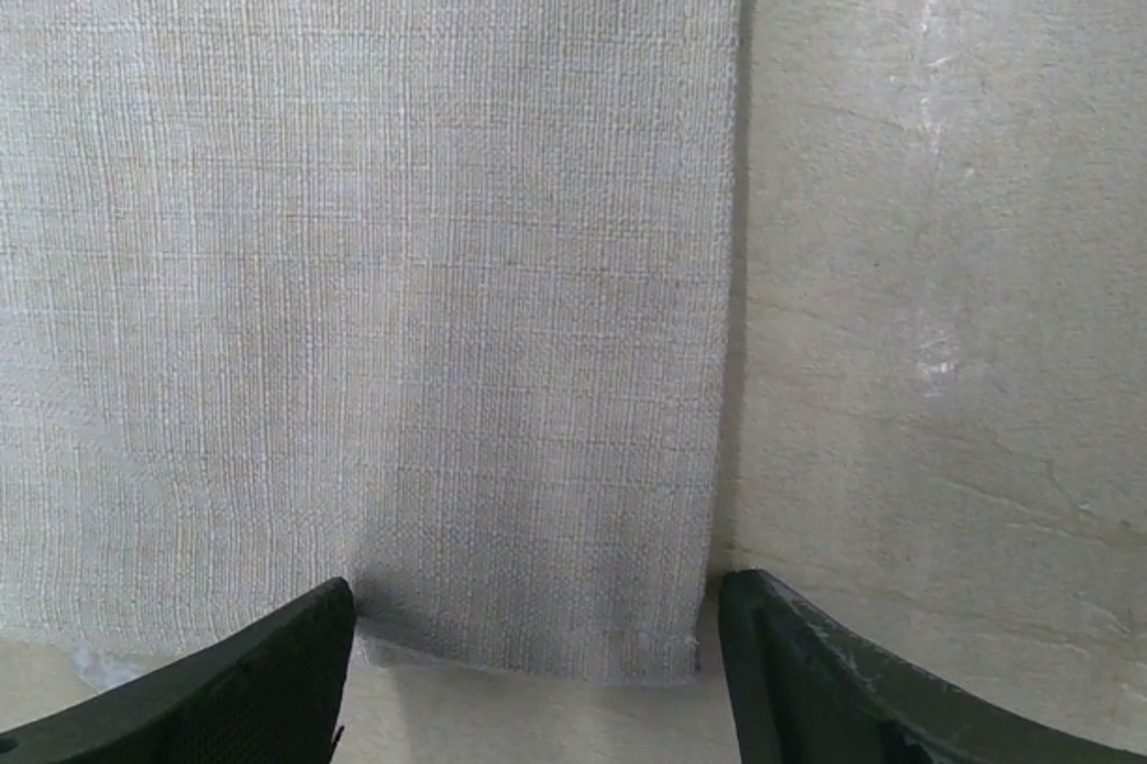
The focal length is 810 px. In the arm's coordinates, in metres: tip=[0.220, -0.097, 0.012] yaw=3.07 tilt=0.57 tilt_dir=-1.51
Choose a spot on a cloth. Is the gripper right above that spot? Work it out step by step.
Cloth: at (257, 270)
Spot straight below the gripper: (552, 583)
Gap right in the image ~ -0.051 m
Gap up in the image ~ 0.057 m
Image right, in the arm's axes = (cos(yaw), sin(yaw)) = (cos(3.07), sin(3.07)) = (-0.997, 0.072)
Image up, in the arm's axes = (-sin(yaw), cos(yaw)) = (-0.072, -0.997)
Move = gap right * image right + gap up * image up = -0.051 * (-0.997, 0.072) + 0.057 * (-0.072, -0.997) = (0.047, -0.061) m
Goal = tip + move = (0.220, -0.097) + (0.047, -0.061) = (0.267, -0.158) m
Length of the move = sqrt(0.047**2 + (-0.061)**2) = 0.077 m
Lined up (within 0.02 m)? 0.077 >= 0.02, so no
